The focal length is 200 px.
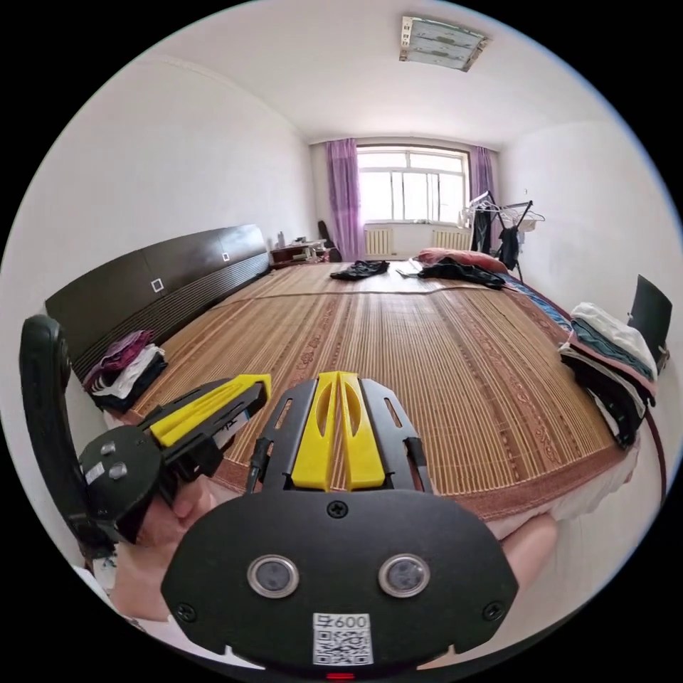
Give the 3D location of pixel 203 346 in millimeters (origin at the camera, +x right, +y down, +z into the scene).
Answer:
(-785, -14, 987)

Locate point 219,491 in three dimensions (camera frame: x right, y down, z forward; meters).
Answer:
(-0.317, 0.372, 0.384)

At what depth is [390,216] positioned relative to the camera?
4598mm

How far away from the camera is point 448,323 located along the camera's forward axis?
36.89 inches

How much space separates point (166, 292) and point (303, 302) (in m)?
1.16

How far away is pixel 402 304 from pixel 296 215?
3669 mm

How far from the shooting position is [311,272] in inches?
82.09

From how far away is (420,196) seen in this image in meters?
4.16

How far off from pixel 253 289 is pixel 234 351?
1.16 m

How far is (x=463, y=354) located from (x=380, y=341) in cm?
36.1

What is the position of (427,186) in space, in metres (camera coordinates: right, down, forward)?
(2.267, -4.263, 3.981)

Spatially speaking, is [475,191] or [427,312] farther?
[475,191]

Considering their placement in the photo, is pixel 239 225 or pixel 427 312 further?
pixel 239 225

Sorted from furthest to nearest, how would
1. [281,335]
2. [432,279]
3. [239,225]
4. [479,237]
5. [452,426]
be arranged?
1. [479,237]
2. [239,225]
3. [432,279]
4. [281,335]
5. [452,426]

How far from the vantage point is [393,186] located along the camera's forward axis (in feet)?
13.57

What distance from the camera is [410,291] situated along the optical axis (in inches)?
52.31

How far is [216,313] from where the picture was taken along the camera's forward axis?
1430 mm

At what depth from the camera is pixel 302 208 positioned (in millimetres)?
3765

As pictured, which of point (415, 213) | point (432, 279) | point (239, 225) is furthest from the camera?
point (415, 213)

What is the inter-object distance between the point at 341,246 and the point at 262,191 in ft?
9.45

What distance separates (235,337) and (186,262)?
1.11 metres

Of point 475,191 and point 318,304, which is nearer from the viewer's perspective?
point 318,304

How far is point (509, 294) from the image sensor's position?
3.730 feet
